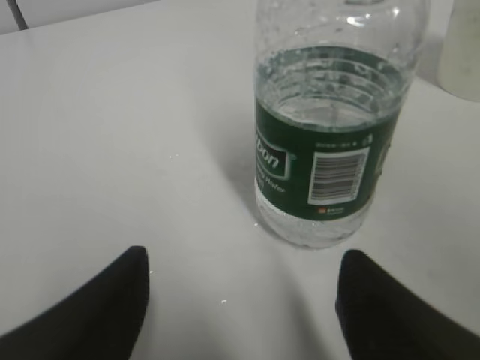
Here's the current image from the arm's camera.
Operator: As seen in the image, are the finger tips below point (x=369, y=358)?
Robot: No.
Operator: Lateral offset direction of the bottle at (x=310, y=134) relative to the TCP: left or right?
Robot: Right!
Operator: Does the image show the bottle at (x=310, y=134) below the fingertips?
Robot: No.
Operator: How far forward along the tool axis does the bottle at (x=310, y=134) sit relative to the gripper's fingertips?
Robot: Around 0.8 inches forward.
